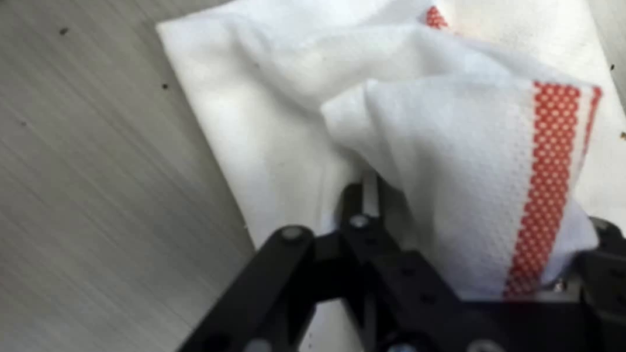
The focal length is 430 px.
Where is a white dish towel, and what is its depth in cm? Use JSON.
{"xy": [408, 65], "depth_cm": 12.9}
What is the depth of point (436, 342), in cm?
7.5
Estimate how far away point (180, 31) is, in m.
0.140
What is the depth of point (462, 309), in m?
0.085
